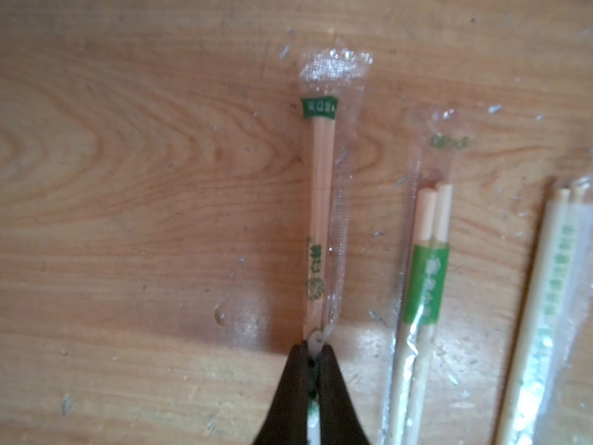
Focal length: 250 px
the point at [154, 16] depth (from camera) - 3.2 inches
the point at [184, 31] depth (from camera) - 3.2 inches
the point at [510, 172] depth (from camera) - 3.2 inches
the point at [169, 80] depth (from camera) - 3.4 inches
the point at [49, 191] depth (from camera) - 3.9 inches
